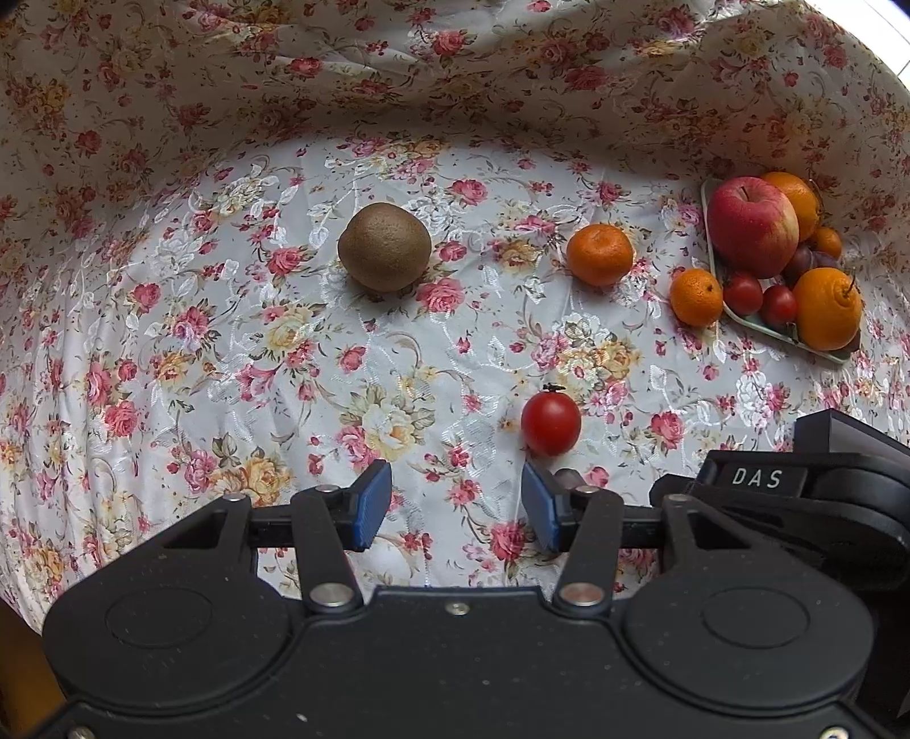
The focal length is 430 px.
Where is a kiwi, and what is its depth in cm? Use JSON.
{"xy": [384, 246], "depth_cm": 22.3}
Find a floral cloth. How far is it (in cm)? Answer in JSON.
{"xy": [227, 340], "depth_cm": 23.9}
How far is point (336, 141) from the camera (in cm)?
29.2
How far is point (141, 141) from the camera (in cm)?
26.0
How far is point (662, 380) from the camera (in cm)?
25.4
